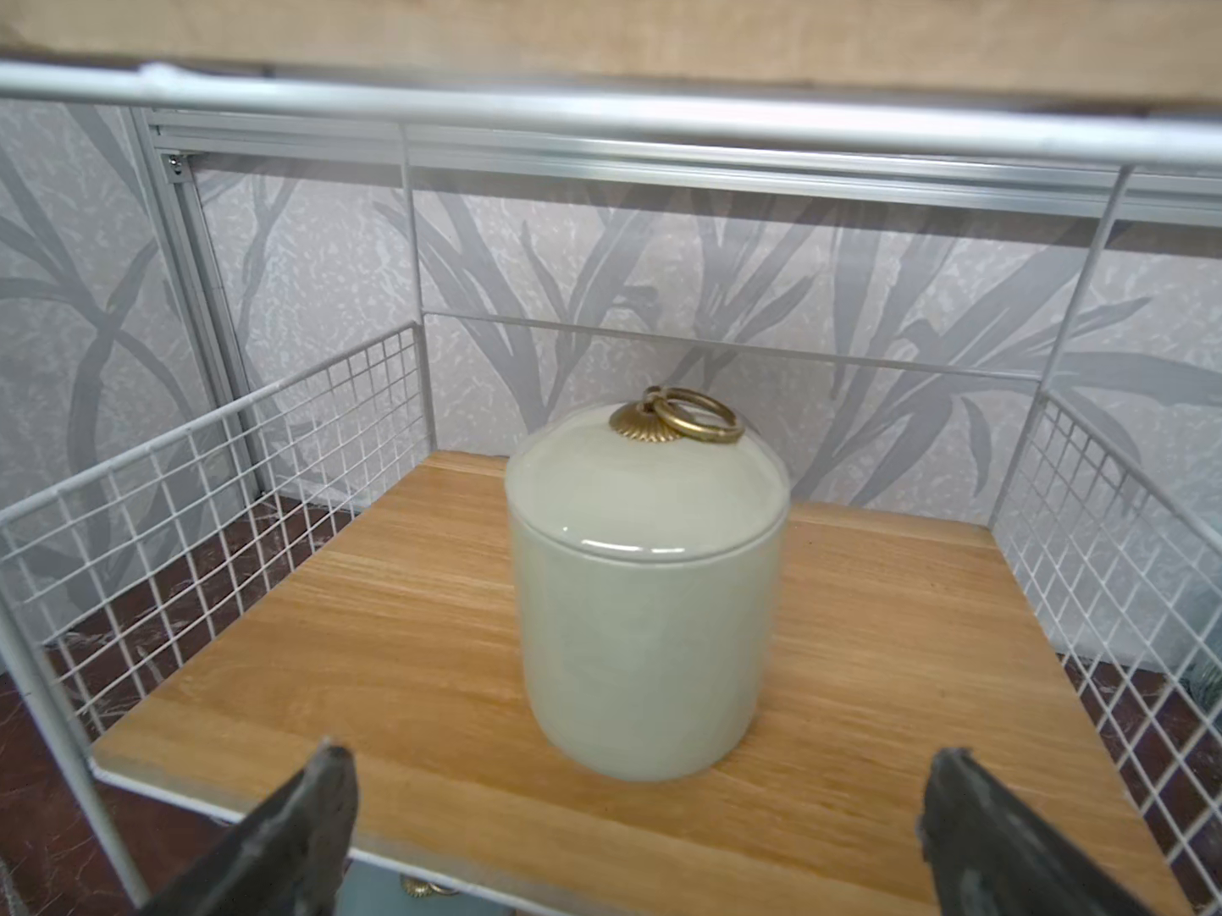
Query: Would you mind estimating how wide the upright beige canister near 649,601 is? In centimetres, please.
Result: 6.6
Query: Can u tell how long the upright beige canister near 649,601 is
In centimetres, please.
Result: 9.6
Query: Could you estimate how far the upright beige canister near 649,601 is from the camera? In centimetres, please.
Result: 12.9
